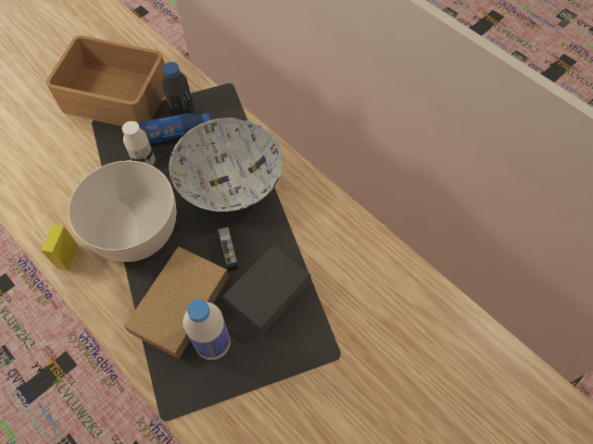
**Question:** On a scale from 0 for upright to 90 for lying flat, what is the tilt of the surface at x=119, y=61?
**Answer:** ~0°

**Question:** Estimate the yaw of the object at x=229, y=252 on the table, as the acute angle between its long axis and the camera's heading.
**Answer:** ~16°

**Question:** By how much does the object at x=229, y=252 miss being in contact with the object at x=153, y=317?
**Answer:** ~0.009 meters

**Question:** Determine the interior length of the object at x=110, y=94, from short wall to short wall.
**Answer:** ~0.179 meters

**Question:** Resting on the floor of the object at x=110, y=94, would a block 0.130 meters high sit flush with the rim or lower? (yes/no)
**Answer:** no

